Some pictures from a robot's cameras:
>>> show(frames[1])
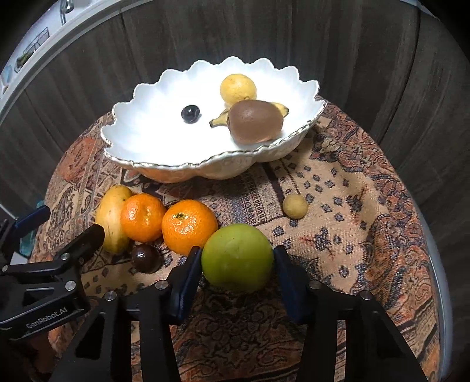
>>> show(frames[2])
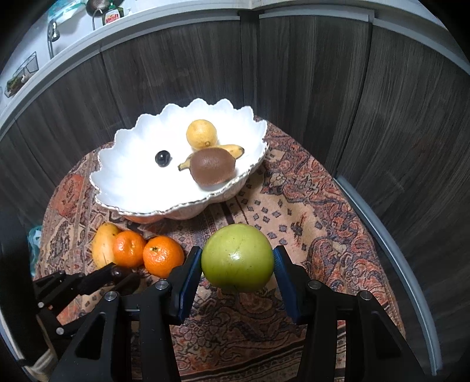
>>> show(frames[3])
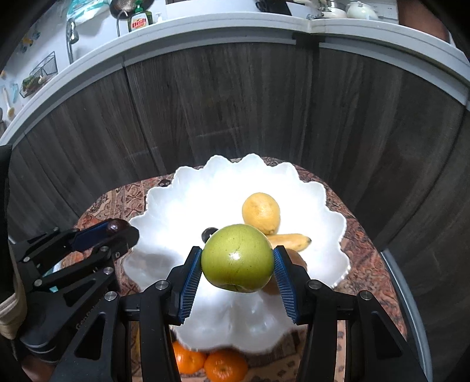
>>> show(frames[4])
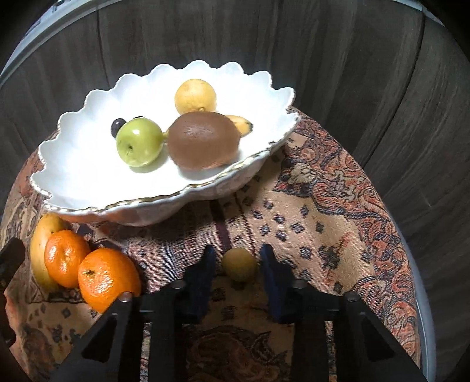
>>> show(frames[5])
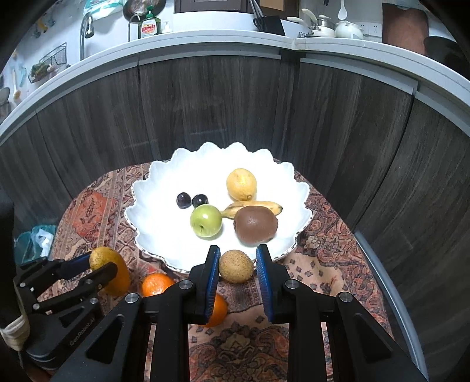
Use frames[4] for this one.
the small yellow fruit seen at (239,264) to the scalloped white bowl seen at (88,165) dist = 20 centimetres
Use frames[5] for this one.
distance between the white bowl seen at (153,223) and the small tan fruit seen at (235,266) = 20 centimetres
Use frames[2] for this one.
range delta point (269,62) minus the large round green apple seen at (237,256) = 28 centimetres
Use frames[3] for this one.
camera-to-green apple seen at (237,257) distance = 10 centimetres
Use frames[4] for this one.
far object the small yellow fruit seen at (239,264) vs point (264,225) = Point (264,225)
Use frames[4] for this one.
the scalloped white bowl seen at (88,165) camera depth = 16 centimetres
